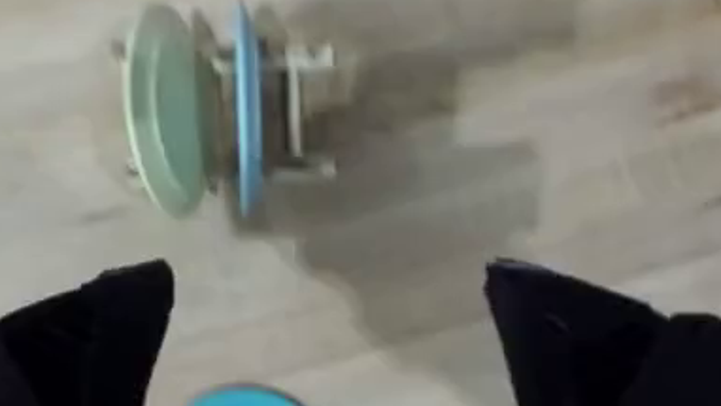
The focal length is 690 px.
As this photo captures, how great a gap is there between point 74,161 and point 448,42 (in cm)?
24.4

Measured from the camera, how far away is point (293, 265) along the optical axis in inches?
17.33

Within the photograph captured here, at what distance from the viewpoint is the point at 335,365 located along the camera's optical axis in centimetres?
44.8

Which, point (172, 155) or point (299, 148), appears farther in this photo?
point (299, 148)

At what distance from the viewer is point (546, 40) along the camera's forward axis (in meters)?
0.44

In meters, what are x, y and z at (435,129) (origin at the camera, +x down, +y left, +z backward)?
(-0.046, -0.046, -0.439)

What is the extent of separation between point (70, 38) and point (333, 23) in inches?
6.35

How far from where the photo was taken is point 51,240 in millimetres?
428

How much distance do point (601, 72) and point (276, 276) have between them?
241mm

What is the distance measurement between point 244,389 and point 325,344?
0.198 feet

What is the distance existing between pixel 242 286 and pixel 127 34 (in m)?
0.17

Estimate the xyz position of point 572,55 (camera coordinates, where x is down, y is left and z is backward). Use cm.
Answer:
(-9.1, -13.1, -44.1)

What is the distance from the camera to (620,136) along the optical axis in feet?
1.47

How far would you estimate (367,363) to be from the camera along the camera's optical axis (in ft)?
1.48

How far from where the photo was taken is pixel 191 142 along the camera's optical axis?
328 millimetres

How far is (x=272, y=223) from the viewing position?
437 mm

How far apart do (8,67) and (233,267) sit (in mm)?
185

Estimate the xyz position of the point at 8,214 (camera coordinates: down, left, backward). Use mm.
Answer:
(7, 222, -425)

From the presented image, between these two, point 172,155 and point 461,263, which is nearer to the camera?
point 172,155

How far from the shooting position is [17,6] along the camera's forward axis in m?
0.41
